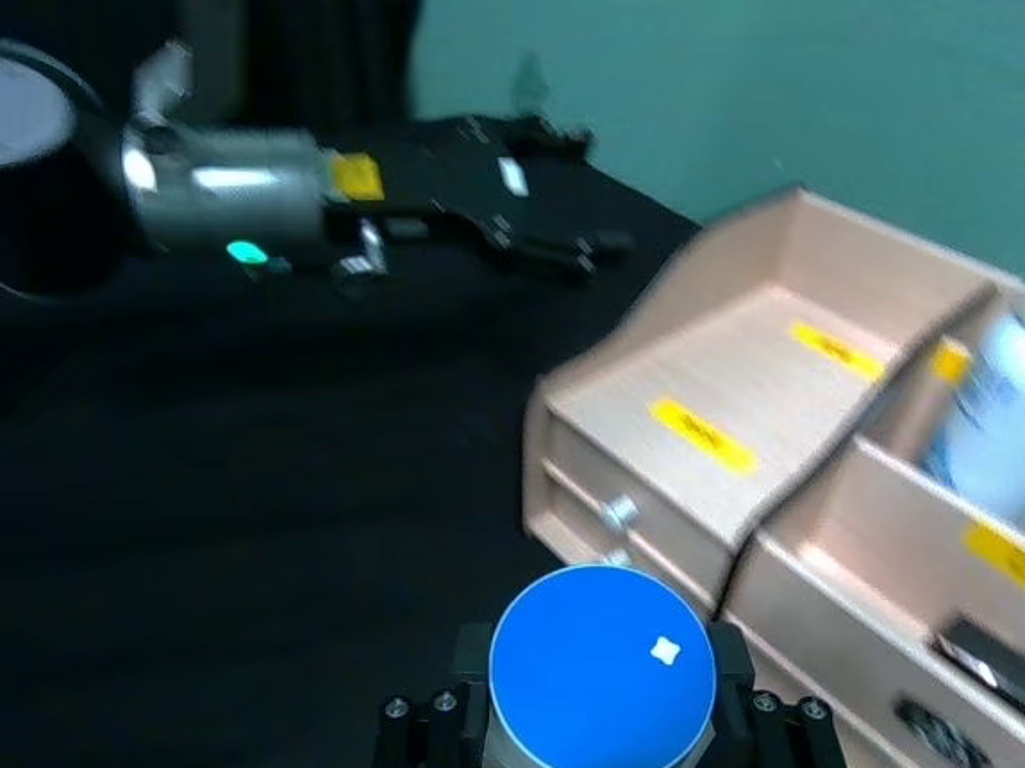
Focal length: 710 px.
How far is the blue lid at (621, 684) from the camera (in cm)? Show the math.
True size ≈ 4.7 cm
Edge pixels: (488, 684), (716, 684)
Apparent size = 716 − 488 = 228 px
Depth = focal length × true size ÷ apparent size = 710 × 4.7 ÷ 228 = 14.6 cm
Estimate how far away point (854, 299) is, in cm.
36.5
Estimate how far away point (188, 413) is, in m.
0.413
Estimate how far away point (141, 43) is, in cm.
83.3
